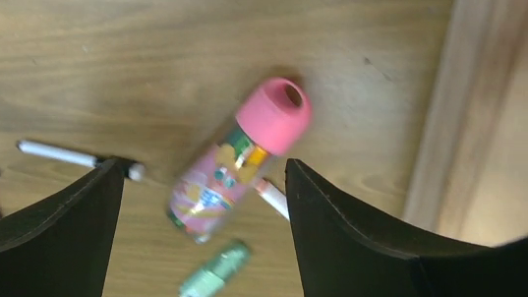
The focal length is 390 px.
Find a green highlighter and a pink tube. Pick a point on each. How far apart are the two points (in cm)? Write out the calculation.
Green highlighter: at (213, 273), depth ~ 34.0 cm
Pink tube: at (240, 155), depth ~ 26.0 cm
Gap across the image ~ 11.4 cm
Depth gap = 34.0 - 26.0 = 8.0 cm
Total distance = sqrt(gap across the image**2 + depth gap**2) = sqrt(11.4**2 + 8.0**2) = 13.9 cm
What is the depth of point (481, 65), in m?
0.207
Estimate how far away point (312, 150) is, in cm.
29.4
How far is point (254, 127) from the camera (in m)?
0.251
